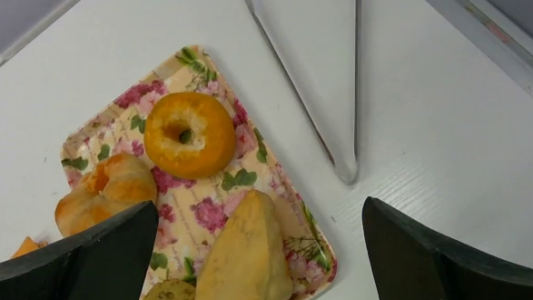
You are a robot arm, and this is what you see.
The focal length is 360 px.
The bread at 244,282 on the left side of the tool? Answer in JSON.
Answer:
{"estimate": true}
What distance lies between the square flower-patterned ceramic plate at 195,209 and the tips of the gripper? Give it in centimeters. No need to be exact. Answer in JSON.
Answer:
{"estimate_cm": 22}
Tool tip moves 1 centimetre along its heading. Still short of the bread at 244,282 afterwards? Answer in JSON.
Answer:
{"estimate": true}
